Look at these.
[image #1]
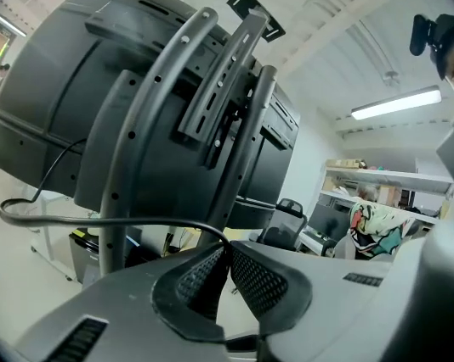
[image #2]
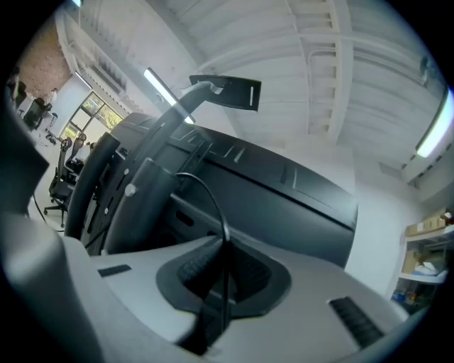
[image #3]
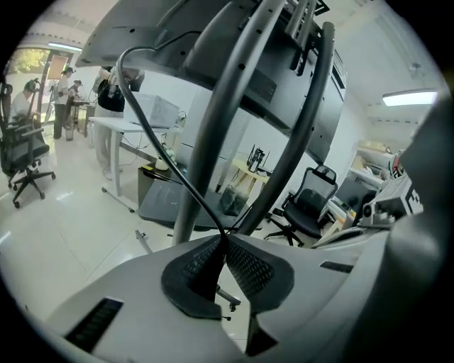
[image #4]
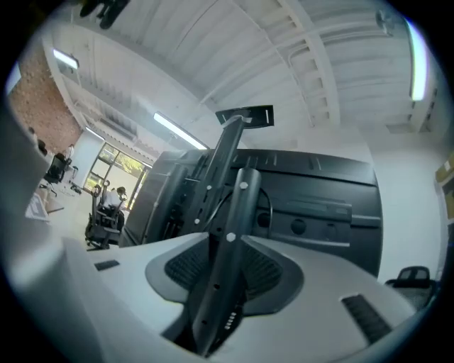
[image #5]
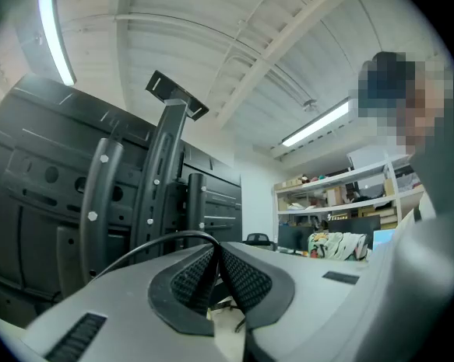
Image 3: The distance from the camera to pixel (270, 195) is 0.276 m.
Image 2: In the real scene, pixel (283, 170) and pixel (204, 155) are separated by 0.205 m, point to point.
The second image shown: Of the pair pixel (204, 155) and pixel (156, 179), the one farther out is pixel (204, 155).
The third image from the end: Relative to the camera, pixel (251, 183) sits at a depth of 1.036 m.
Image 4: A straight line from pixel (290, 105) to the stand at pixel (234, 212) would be 1.759 m long.
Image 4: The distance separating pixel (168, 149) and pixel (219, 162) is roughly 3.606 m.
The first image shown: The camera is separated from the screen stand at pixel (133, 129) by 0.153 m.
